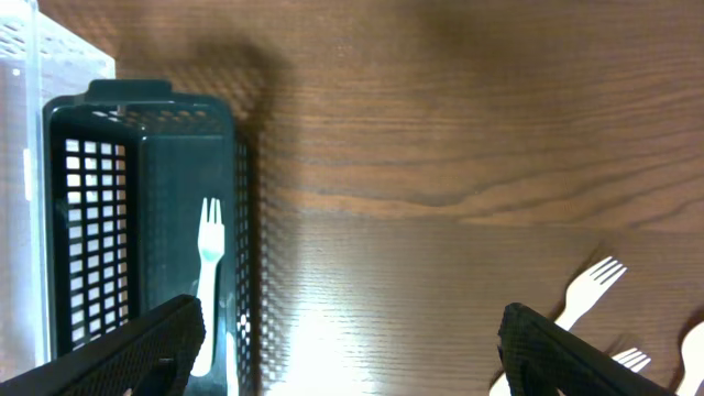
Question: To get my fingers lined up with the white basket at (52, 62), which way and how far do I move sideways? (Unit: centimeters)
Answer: left: 20.2 cm

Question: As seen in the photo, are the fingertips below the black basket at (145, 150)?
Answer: yes

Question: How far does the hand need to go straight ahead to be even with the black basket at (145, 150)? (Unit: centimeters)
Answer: about 22.8 cm

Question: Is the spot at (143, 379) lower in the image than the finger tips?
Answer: yes

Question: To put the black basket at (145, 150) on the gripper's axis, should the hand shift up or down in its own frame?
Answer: down

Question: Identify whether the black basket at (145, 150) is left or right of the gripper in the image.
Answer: left

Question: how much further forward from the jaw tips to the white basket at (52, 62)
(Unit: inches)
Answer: about 7.2 in

